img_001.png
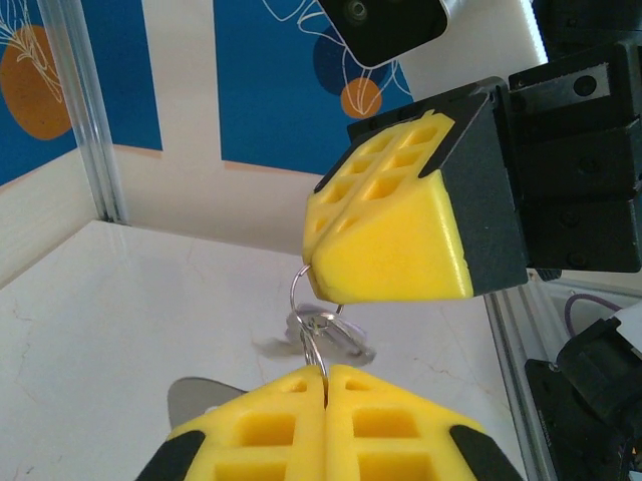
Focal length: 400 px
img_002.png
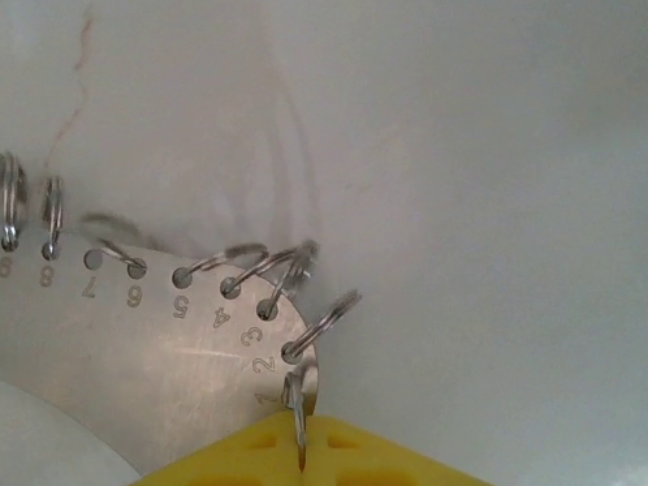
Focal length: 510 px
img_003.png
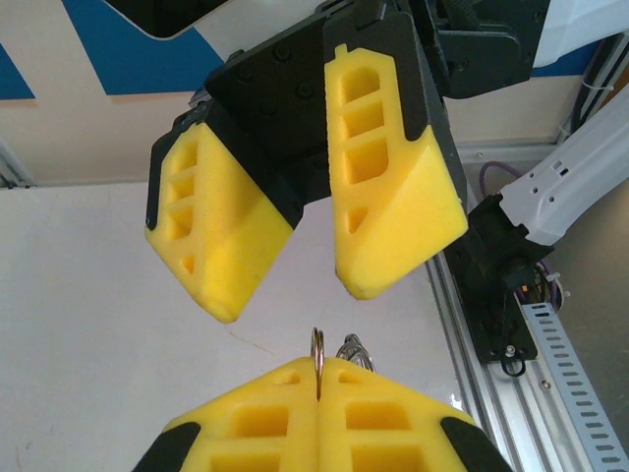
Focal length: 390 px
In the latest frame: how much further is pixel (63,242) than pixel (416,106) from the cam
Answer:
About 49.9 cm
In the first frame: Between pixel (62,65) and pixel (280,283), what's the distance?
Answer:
About 48.7 cm
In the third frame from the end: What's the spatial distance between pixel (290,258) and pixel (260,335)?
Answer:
About 17.9 cm
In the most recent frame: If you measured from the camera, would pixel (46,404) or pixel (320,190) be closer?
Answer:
Pixel (320,190)
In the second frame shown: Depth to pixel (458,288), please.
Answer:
About 12.4 cm
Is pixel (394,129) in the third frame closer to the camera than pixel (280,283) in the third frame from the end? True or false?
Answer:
True
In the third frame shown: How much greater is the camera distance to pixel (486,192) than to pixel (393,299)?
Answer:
About 12.3 cm
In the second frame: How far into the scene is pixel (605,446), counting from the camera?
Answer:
About 11.9 cm
